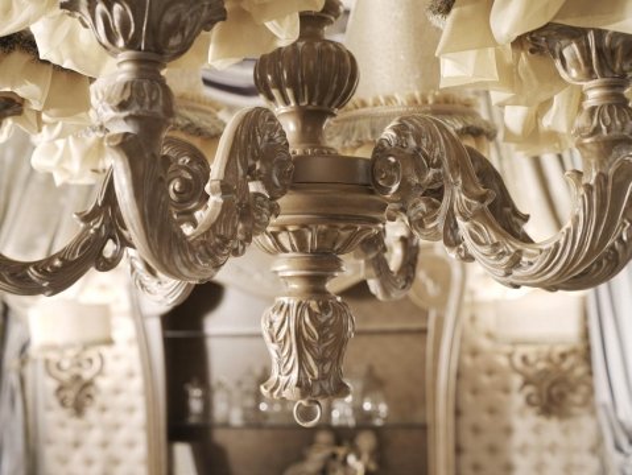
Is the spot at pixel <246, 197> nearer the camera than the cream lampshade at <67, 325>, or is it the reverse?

The spot at pixel <246, 197>.

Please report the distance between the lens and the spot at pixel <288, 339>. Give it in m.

2.47 meters.

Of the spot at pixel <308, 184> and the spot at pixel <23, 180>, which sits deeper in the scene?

The spot at pixel <23, 180>.

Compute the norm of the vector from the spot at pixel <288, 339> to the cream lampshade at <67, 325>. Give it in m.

2.47 meters.

